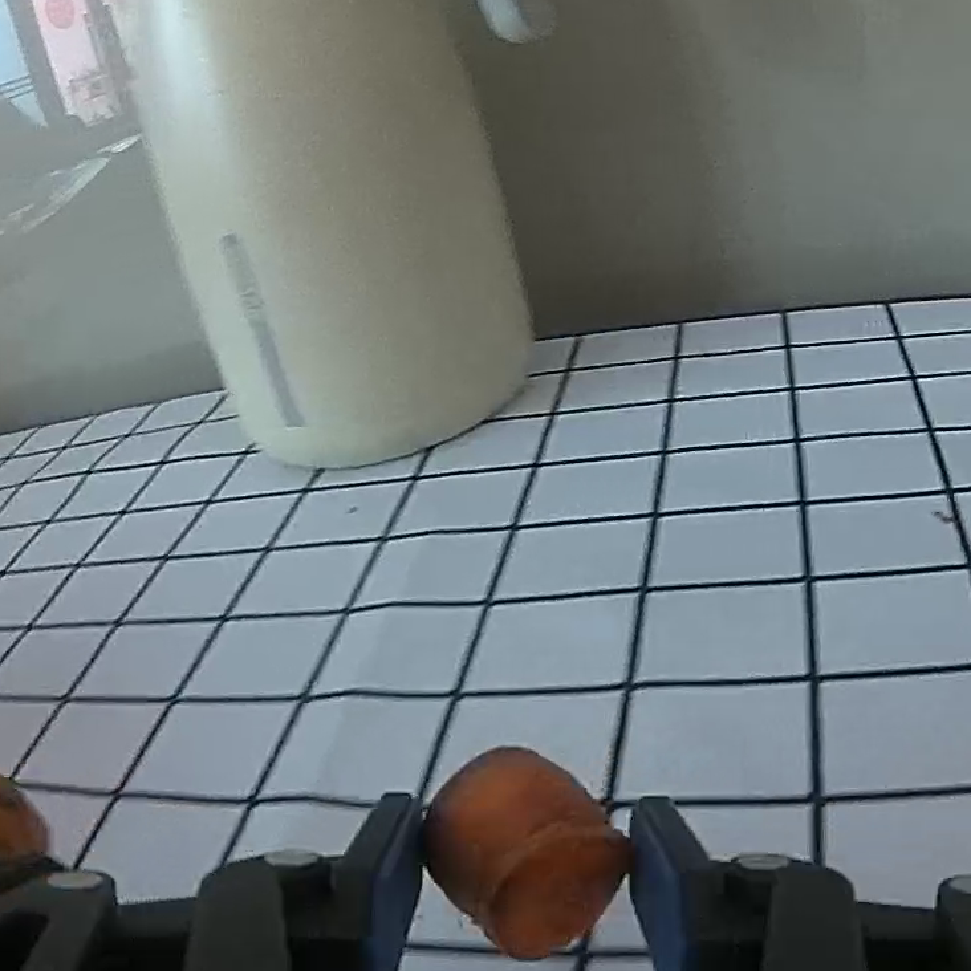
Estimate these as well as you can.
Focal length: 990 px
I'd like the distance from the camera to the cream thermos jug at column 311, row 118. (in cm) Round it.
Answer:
31cm
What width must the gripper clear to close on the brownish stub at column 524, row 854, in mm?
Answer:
29mm
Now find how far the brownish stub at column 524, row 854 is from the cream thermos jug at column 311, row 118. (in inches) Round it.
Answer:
11in
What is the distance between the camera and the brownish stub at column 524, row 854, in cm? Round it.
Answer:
13cm
